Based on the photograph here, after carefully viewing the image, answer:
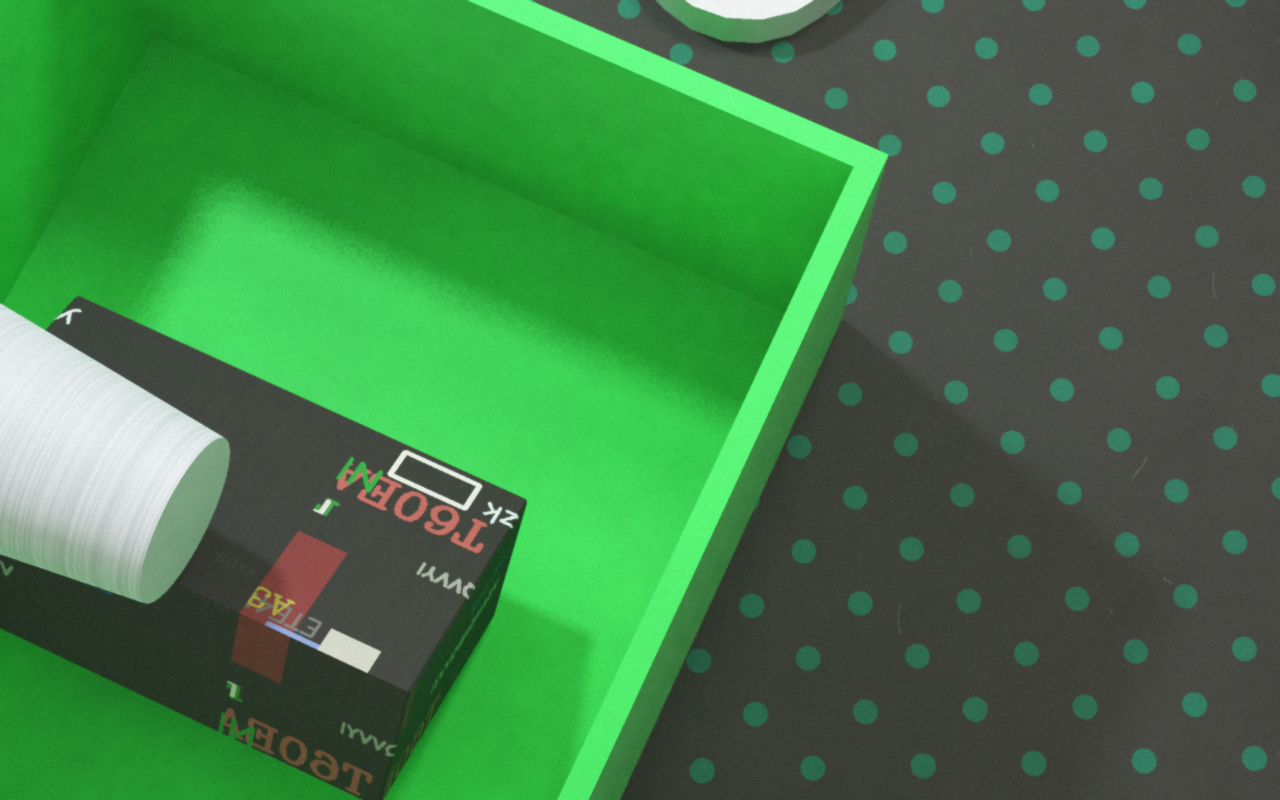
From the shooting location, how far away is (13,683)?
2.869 ft

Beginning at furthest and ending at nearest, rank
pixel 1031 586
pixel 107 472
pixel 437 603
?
pixel 1031 586, pixel 437 603, pixel 107 472

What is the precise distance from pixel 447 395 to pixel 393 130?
0.105 meters

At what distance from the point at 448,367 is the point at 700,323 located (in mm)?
97

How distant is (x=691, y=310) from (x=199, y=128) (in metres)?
0.205

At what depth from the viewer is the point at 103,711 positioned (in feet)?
2.860

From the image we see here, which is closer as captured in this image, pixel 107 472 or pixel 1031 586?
pixel 107 472

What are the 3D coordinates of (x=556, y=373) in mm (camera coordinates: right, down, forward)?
(-32, -10, 907)

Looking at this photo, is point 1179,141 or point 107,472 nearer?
point 107,472

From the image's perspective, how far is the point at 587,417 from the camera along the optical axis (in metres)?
0.902

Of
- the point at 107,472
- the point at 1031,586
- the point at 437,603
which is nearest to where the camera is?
the point at 107,472

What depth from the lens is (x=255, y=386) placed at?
0.842m

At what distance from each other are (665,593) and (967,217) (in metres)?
0.275

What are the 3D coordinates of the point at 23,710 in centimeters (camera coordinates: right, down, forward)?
(-22.4, 11.3, 87.2)

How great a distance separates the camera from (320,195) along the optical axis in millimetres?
926

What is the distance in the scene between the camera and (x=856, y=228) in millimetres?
758

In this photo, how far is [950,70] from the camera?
944 millimetres

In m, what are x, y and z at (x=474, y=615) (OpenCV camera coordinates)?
(-0.057, 0.074, 0.828)

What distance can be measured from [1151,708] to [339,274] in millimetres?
344

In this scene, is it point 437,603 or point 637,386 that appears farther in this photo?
point 637,386

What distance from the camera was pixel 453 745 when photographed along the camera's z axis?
0.869 meters

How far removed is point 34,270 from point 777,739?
0.333 m

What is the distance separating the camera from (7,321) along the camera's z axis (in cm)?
73.9
